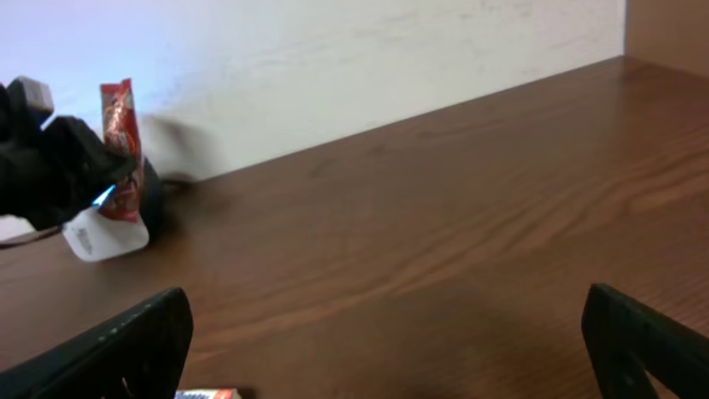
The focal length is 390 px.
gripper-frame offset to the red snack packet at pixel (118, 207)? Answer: 29.3 cm left, 13.4 cm down and 30.3 cm forward
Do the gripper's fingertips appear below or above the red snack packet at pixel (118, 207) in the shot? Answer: Below
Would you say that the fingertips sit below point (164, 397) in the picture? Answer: No
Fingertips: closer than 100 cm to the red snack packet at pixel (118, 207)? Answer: Yes
